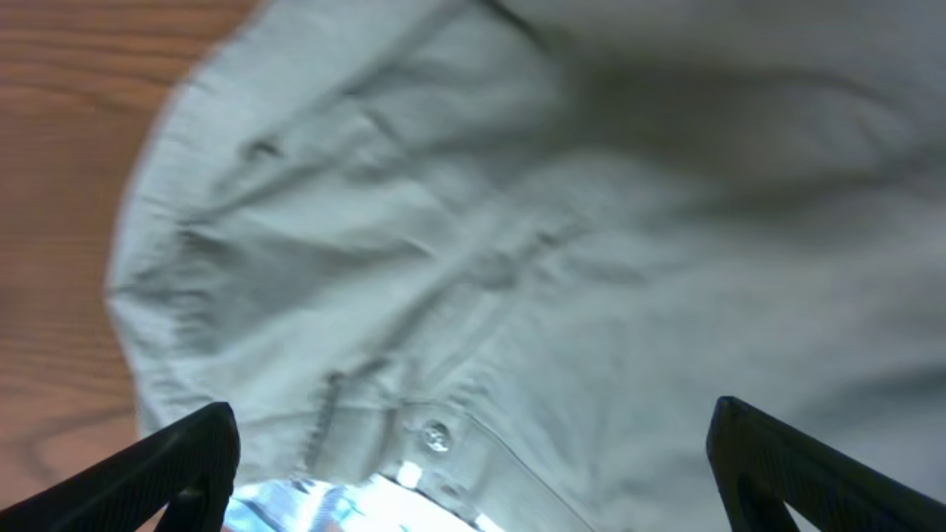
Query: What distance along the pointing axis separates the jaws from the button located at (435,435) in inches?
Result: 5.1 inches
Query: Sideways adjustment for the button located at (435,435) in inches?
Result: left: 0.8 inches
